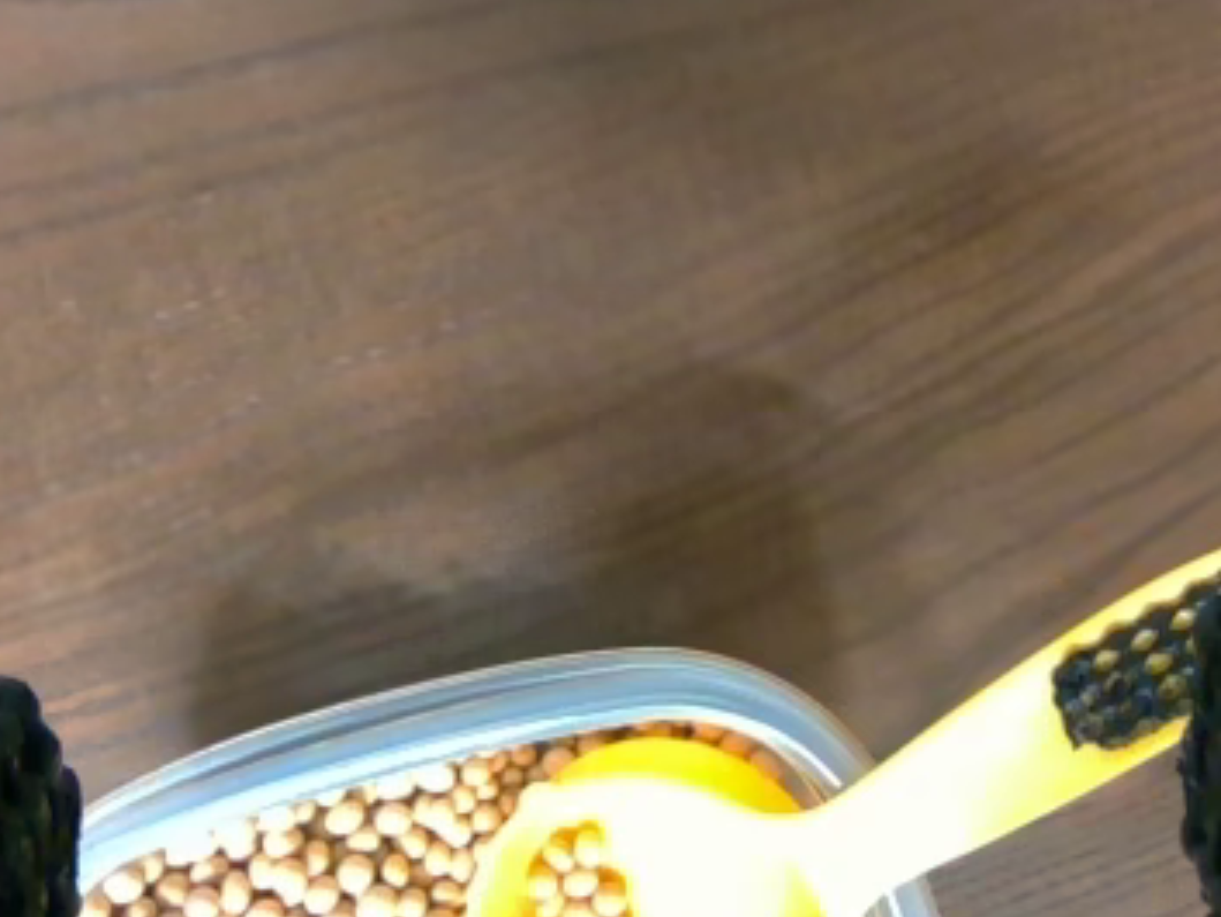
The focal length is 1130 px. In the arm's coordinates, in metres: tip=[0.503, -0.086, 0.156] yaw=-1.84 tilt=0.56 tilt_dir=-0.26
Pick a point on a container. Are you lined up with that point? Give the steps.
Container: at (534, 700)
Spot straight below the gripper: (593, 650)
Offset right in the image ≈ -0.009 m
Offset up in the image ≈ -0.008 m
Image right, in the arm's axes = (cos(yaw), sin(yaw)) = (cos(-1.84), sin(-1.84)) = (-0.266, -0.964)
Image up, in the arm's axes = (-sin(yaw), cos(yaw)) = (0.964, -0.266)
Move = offset right · image right + offset up · image up = -0.009 · (-0.266, -0.964) + (-0.008) · (0.964, -0.266) = (-0.005, 0.011) m
Target = tip + move = (0.503, -0.086) + (-0.005, 0.011) = (0.498, -0.075) m
Distance to move = √((-0.005)² + 0.011²) = 0.012 m
Lined up (within 0.02 m)? 0.012 < 0.02, so yes
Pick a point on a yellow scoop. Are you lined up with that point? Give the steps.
Yellow scoop: at (755, 873)
Spot straight below the gripper: (593, 650)
Offset right in the image ≈ 0.026 m
Offset up in the image ≈ -0.034 m
Image right, in the arm's axes = (cos(yaw), sin(yaw)) = (cos(-1.84), sin(-1.84)) = (-0.266, -0.964)
Image up, in the arm's axes = (-sin(yaw), cos(yaw)) = (0.964, -0.266)
Move = offset right · image right + offset up · image up = 0.026 · (-0.266, -0.964) + (-0.034) · (0.964, -0.266) = (-0.040, -0.016) m
Target = tip + move = (0.503, -0.086) + (-0.040, -0.016) = (0.463, -0.102) m
Distance to move = √((-0.040)² + (-0.016)²) = 0.043 m
Lined up (within 0.02 m)? 0.043 ≥ 0.02, so no
